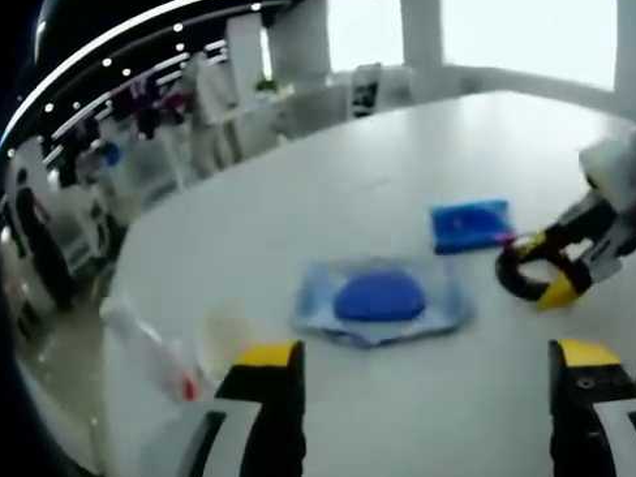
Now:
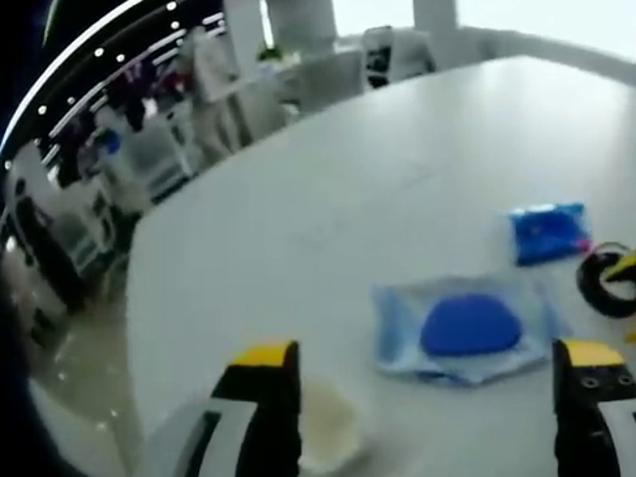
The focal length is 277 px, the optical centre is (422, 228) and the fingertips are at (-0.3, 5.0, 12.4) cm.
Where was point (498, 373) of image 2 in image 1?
[395, 336]
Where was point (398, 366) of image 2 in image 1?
[309, 324]
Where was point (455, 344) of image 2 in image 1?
[362, 310]
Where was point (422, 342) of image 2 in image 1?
[334, 307]
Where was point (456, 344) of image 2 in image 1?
[364, 310]
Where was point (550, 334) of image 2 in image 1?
[453, 308]
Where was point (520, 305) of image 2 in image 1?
[428, 282]
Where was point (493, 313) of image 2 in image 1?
[400, 287]
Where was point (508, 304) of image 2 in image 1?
[417, 280]
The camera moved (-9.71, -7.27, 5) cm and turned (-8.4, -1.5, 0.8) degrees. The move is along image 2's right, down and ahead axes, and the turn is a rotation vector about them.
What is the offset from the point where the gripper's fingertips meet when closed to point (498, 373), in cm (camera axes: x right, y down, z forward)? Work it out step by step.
Same point in image 1: (395, 336)
Lens distortion: too large to triangulate
Estimated depth ~ 24.7 cm
Right of the camera ~ 7.7 cm
Down from the camera ~ 14.7 cm
Offset = (right, down, depth) - fingertips = (7.7, 14.7, 24.7) - (-0.3, 5.0, 12.4) = (8.0, 9.7, 12.3) cm
Between the fingers? no
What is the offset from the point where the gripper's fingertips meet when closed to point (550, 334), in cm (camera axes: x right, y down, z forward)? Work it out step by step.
Same point in image 1: (453, 308)
Lens distortion: too large to triangulate
Estimated depth ~ 26.4 cm
Right of the camera ~ 14.0 cm
Down from the camera ~ 11.5 cm
Offset = (right, down, depth) - fingertips = (14.0, 11.5, 26.4) - (-0.3, 5.0, 12.4) = (14.3, 6.5, 14.0) cm
Between the fingers? no
